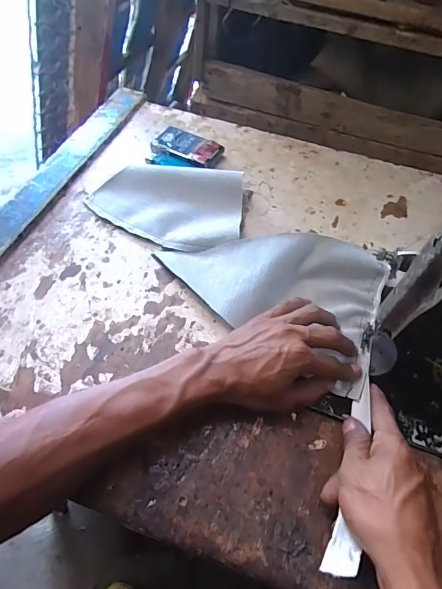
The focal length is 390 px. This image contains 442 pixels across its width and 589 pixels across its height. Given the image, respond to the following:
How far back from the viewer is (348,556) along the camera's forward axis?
29.3 centimetres

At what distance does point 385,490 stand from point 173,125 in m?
0.585

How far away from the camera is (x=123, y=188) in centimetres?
53.5

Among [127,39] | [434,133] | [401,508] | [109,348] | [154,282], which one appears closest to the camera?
[401,508]

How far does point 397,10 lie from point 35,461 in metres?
0.693

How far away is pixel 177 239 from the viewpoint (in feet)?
1.660

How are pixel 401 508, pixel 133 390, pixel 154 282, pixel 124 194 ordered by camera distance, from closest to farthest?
pixel 401 508 < pixel 133 390 < pixel 154 282 < pixel 124 194

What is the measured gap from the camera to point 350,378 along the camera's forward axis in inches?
15.93

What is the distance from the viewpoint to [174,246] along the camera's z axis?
0.501 meters

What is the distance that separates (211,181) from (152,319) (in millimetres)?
215

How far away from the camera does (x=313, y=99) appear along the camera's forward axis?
67.5 cm

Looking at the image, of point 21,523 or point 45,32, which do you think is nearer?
point 21,523

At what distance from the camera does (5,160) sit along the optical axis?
184.5 cm

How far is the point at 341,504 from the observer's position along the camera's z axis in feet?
1.008

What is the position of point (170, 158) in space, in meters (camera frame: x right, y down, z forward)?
(-0.075, -0.203, 0.586)

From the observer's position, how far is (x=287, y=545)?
329 mm

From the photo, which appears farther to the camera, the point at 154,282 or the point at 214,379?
the point at 154,282

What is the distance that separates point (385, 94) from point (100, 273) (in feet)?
1.923

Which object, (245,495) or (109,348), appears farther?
(109,348)

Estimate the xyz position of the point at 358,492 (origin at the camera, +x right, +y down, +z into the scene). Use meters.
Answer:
(0.104, 0.151, 0.299)

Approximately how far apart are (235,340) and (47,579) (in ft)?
2.813

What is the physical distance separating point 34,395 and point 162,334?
0.139 m

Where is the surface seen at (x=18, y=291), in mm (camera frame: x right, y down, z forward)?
(-231, -3, 449)
